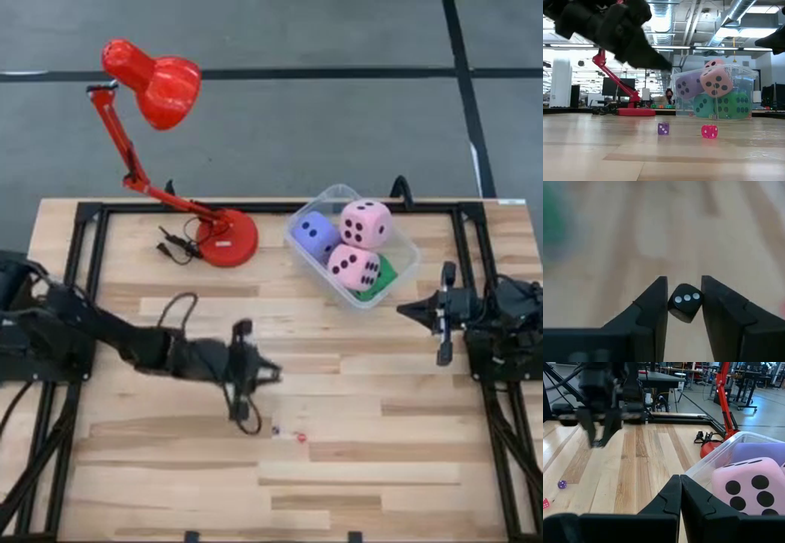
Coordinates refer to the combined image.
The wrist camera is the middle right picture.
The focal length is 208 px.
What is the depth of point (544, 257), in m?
0.289
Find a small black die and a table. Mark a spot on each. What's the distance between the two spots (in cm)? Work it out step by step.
Small black die: at (685, 303), depth ~ 9.9 cm
Table: at (742, 227), depth ~ 29.8 cm
Difference in the image plane ~ 11.5 cm
Depth difference = 29.8 - 9.9 = 19.9 cm
Straight-line distance = sqrt(difference in the image plane**2 + depth difference**2) = sqrt(11.5**2 + 19.9**2) = 23.0 cm
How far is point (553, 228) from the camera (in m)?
0.312
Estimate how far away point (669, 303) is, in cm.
10.2
